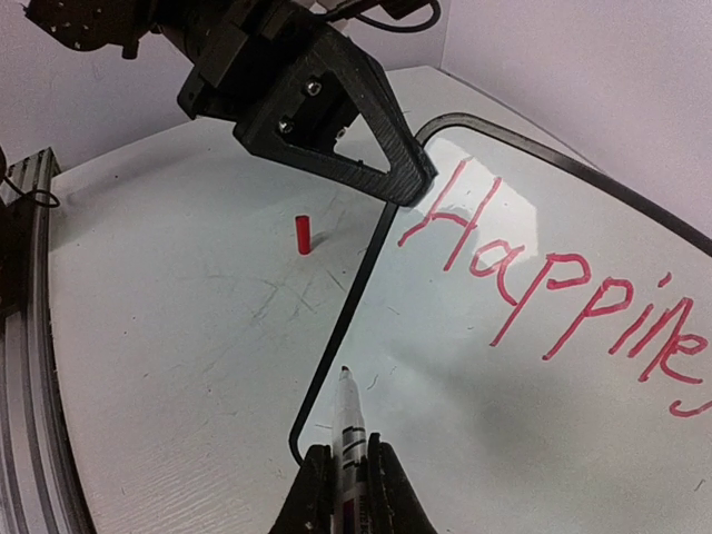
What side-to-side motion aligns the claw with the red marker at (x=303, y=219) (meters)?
0.040 meters left.

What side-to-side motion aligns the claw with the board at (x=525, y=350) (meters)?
0.068 meters right.

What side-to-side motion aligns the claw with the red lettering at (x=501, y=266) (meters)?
0.057 meters right.

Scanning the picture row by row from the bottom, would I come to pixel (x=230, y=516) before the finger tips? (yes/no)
Yes.

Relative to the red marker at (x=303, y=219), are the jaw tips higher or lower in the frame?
The jaw tips are lower in the frame.

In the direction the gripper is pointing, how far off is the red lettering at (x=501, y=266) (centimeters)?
About 6.4 centimeters, forward only.

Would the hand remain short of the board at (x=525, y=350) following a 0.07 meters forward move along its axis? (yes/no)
no

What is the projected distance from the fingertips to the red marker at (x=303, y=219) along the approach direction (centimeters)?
Around 24.6 centimeters forward.

